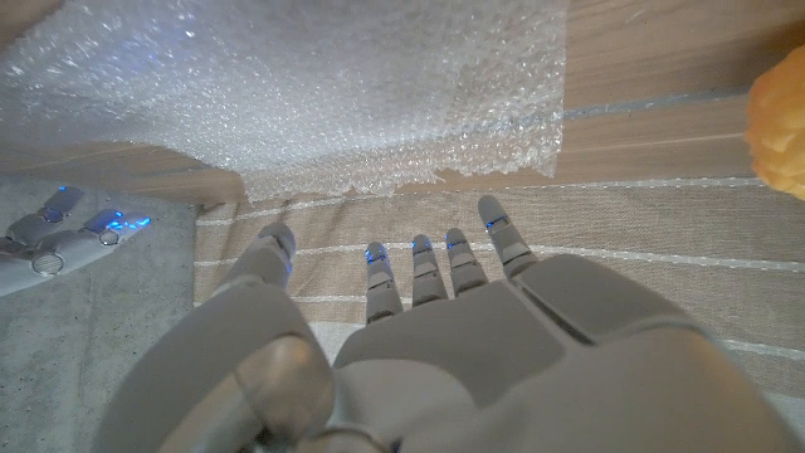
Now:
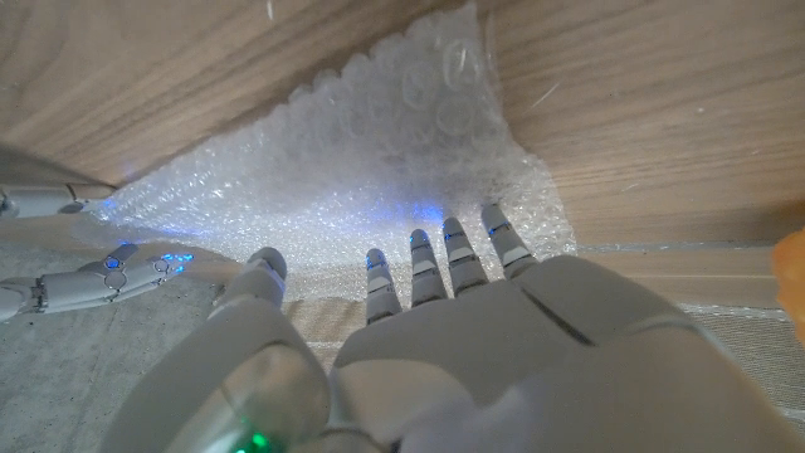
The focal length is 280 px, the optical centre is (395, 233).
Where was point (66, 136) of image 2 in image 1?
out of view
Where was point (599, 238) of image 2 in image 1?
[590, 97]
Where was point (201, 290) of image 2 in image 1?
[180, 211]
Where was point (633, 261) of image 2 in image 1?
[617, 126]
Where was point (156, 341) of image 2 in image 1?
[146, 262]
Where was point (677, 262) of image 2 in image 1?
[657, 124]
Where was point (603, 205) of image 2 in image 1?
[602, 47]
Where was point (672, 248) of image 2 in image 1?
[657, 105]
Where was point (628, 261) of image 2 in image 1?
[612, 127]
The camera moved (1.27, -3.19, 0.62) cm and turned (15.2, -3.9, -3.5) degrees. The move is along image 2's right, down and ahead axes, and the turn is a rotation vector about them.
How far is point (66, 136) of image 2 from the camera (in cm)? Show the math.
Match in image 1: out of view, so can't triangulate
Depth by eye ≈ 16.0 cm
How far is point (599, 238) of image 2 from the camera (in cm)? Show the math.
Match in image 1: (590, 97)
Lens distortion: small, but non-square pixels can throw off triangulation
Depth by eye ≈ 21.7 cm
